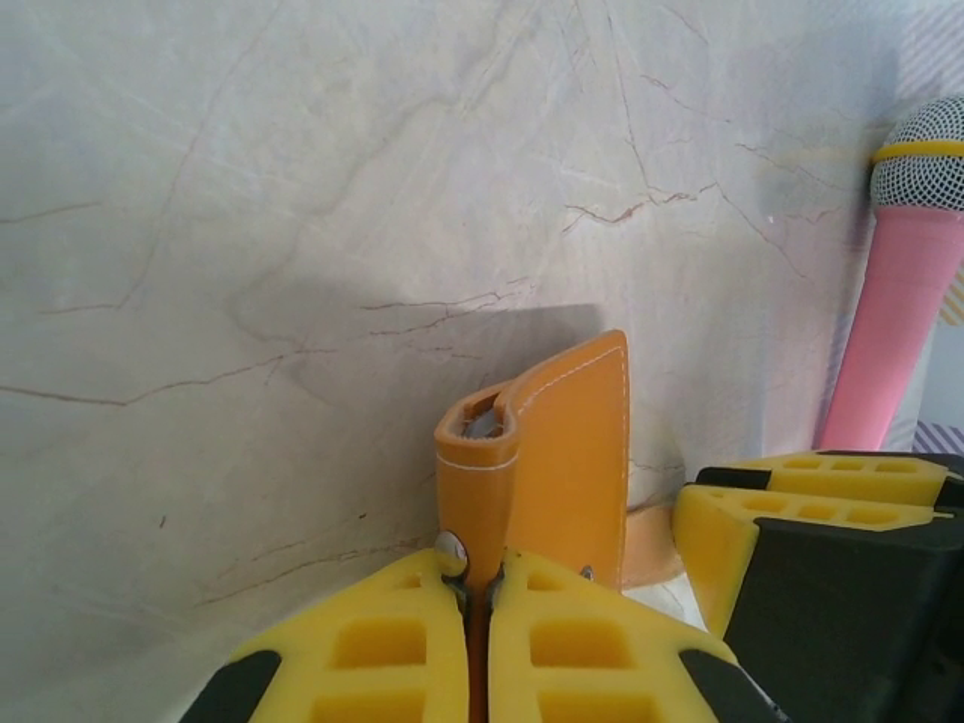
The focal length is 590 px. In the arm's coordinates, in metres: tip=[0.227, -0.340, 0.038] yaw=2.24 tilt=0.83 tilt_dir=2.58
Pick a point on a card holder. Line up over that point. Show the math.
Card holder: pixel (561, 430)
Spot straight below the gripper: (394, 542)
Gap right in the image ~ 0.030 m
Gap up in the image ~ 0.017 m
Image right, in the arm's axes = (cos(yaw), sin(yaw)) = (cos(2.24), sin(2.24)) = (-0.620, 0.784)
Image up, in the arm's axes = (-sin(yaw), cos(yaw)) = (-0.784, -0.620)
Move = gap right * image right + gap up * image up = 0.030 * (-0.620, 0.784) + 0.017 * (-0.784, -0.620) = (-0.032, 0.013) m
Target = tip + move = (0.227, -0.340) + (-0.032, 0.013) = (0.195, -0.327) m
Length of the move = sqrt((-0.032)**2 + 0.013**2) = 0.035 m
Lined up already (within 0.02 m)? 0.035 >= 0.02, so no
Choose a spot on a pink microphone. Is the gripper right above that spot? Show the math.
Pink microphone: pixel (904, 302)
Spot straight below the gripper: (394, 542)
Gap right in the image ~ 0.249 m
Gap up in the image ~ 0.026 m
Image right, in the arm's axes = (cos(yaw), sin(yaw)) = (cos(2.24), sin(2.24)) = (-0.620, 0.784)
Image up, in the arm's axes = (-sin(yaw), cos(yaw)) = (-0.784, -0.620)
Move = gap right * image right + gap up * image up = 0.249 * (-0.620, 0.784) + 0.026 * (-0.784, -0.620) = (-0.175, 0.179) m
Target = tip + move = (0.227, -0.340) + (-0.175, 0.179) = (0.052, -0.161) m
Length of the move = sqrt((-0.175)**2 + 0.179**2) = 0.250 m
Lined up (within 0.02 m)? 0.250 >= 0.02, so no
